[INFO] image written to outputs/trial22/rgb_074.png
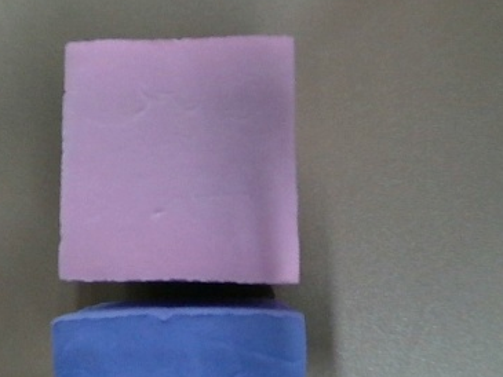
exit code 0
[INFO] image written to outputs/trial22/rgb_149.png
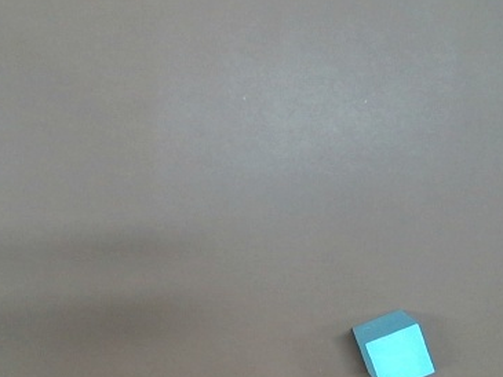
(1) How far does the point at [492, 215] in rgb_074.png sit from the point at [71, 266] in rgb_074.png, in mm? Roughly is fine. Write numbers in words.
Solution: one hundred thirty-eight millimetres
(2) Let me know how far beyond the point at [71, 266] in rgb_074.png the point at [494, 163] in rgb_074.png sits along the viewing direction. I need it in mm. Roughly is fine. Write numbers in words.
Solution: sixty-three millimetres
